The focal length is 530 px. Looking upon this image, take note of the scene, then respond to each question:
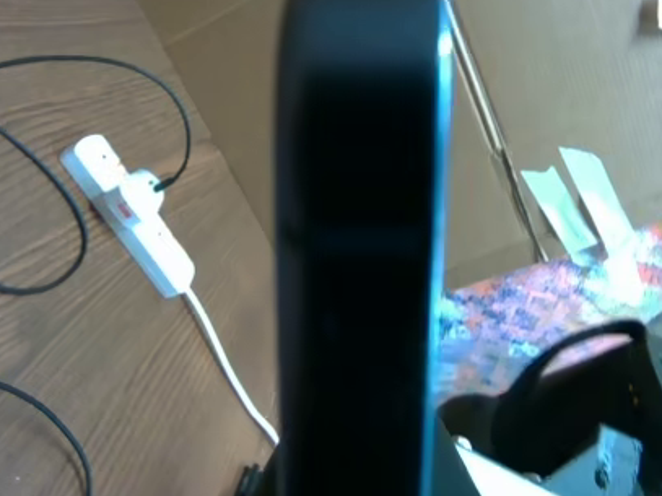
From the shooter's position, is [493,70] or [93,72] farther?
[493,70]

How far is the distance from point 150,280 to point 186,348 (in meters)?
0.094

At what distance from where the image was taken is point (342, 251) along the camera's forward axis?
0.047m

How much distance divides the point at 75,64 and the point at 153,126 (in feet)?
0.447

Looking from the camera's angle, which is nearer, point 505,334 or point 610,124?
point 610,124

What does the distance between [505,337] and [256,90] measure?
65.2 centimetres

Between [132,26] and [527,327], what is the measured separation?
0.861 m

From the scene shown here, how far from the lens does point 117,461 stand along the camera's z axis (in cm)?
50.1

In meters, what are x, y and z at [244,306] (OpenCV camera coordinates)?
(-0.132, 0.090, 0.819)

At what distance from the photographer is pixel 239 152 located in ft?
3.066

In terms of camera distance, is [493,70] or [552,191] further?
[552,191]

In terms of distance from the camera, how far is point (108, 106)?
26.77 inches

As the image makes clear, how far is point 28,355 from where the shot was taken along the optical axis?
455 millimetres

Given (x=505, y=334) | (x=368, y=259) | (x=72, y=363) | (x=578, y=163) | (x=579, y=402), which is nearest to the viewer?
(x=368, y=259)

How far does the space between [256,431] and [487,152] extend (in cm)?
56.4

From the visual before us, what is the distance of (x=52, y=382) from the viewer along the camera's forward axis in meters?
0.467

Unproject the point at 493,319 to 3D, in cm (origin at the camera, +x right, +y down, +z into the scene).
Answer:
(31.3, 13.7, 100.7)

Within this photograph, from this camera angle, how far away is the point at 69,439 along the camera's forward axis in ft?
1.510

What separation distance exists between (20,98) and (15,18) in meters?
0.106

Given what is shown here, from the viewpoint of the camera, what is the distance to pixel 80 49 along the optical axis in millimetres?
666

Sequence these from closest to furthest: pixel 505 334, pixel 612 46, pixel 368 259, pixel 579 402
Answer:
1. pixel 368 259
2. pixel 579 402
3. pixel 612 46
4. pixel 505 334

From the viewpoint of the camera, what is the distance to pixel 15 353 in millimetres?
444

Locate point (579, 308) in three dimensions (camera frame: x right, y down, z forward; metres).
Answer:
(0.465, 0.112, 0.973)
